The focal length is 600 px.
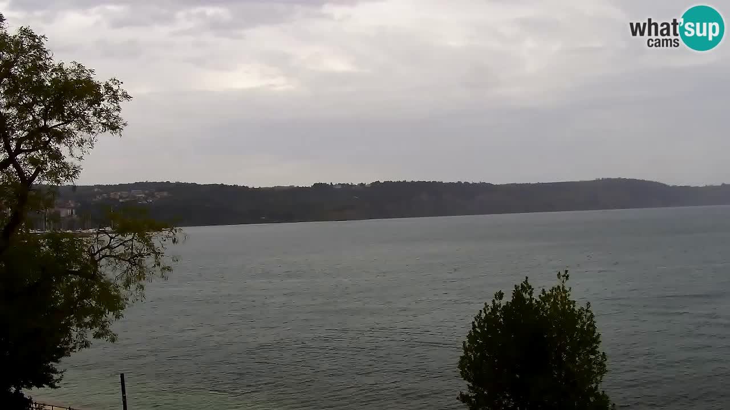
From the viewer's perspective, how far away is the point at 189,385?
45.3 metres

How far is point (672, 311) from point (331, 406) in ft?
155

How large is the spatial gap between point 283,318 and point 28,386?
48862mm

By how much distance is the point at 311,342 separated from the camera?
191ft

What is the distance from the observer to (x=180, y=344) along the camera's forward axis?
197 ft

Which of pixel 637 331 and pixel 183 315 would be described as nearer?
pixel 637 331

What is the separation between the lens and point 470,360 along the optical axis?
21.1m

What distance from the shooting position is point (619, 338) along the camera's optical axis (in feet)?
184

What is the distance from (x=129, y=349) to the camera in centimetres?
5803

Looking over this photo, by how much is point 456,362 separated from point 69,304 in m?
33.2

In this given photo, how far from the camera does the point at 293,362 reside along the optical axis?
167ft

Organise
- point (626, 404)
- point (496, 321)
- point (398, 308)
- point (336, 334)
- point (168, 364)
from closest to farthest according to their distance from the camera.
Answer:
point (496, 321), point (626, 404), point (168, 364), point (336, 334), point (398, 308)

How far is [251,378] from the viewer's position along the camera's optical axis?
46625 mm

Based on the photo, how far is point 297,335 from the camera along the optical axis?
2432 inches

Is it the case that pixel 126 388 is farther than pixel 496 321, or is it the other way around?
pixel 126 388

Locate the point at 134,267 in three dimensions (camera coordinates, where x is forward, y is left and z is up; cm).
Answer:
(2312, 893, -242)

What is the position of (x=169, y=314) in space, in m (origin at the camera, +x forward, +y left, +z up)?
(78.75, 25.76, -14.40)

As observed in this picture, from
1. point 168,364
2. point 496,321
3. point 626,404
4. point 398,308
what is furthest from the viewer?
point 398,308

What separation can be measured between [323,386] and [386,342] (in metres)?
13.9

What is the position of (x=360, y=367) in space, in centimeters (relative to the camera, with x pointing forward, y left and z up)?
(4853, 35, -1319)

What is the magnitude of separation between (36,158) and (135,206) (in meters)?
4.22

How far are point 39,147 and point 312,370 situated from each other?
32038mm

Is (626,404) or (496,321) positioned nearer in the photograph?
(496,321)
